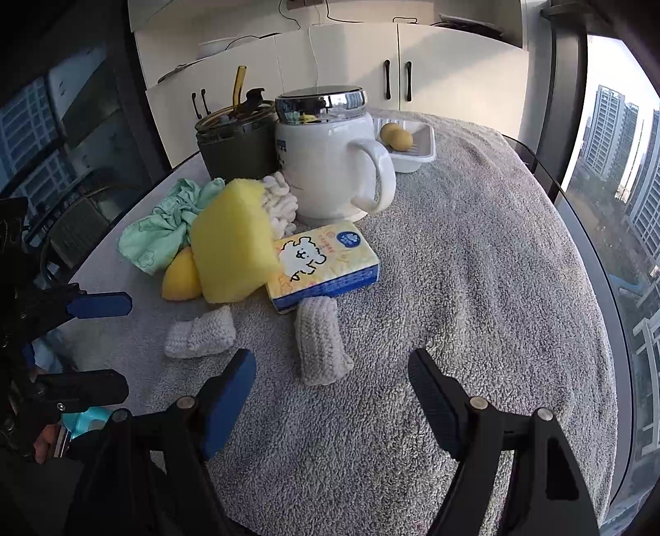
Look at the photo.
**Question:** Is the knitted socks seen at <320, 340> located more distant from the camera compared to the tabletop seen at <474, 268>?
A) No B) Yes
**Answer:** A) No

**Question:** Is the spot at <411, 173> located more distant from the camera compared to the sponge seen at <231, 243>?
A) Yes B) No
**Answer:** A) Yes

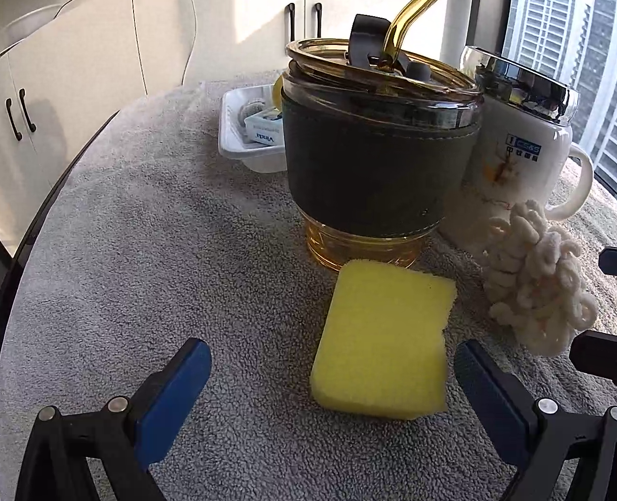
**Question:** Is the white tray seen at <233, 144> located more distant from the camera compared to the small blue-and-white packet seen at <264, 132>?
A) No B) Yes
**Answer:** A) No

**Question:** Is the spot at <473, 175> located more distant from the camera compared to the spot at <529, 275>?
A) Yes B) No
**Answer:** A) Yes

